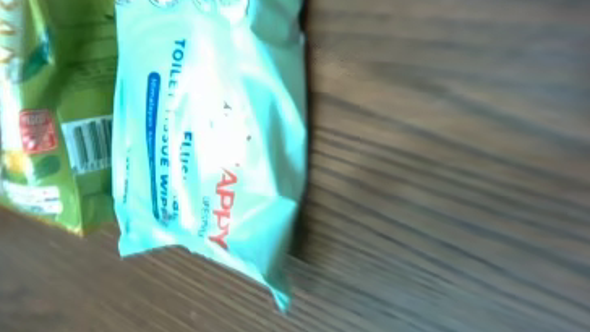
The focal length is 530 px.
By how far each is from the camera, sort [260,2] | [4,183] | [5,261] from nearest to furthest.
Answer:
[260,2]
[4,183]
[5,261]

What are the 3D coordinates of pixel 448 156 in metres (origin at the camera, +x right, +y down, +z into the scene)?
(0.043, -0.003, 0.155)

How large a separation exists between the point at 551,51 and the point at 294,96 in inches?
2.70

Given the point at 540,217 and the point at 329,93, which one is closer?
the point at 540,217

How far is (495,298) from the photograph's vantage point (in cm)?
15.6

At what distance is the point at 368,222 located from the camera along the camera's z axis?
6.74 inches

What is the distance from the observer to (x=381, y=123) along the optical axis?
162 millimetres

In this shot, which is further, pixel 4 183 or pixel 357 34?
pixel 4 183

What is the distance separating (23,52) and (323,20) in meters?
0.099

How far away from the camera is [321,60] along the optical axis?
168mm

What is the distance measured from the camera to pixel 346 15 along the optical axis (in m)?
0.161

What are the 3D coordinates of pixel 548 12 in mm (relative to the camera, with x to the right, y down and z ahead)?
(62, -38, 135)

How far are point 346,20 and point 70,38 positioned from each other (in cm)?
9.6

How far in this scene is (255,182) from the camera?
0.519 ft

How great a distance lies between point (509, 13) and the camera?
13.9 centimetres

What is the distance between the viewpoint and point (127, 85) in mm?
172

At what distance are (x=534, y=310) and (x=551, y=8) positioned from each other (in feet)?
0.265

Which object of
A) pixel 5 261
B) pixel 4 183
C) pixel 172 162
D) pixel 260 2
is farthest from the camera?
pixel 5 261

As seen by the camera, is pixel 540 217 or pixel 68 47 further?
pixel 68 47

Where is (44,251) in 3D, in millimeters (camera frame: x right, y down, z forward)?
(-134, 46, 271)

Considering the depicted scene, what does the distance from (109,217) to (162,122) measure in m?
0.056

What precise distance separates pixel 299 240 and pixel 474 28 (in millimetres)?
89

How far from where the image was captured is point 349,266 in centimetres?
17.9
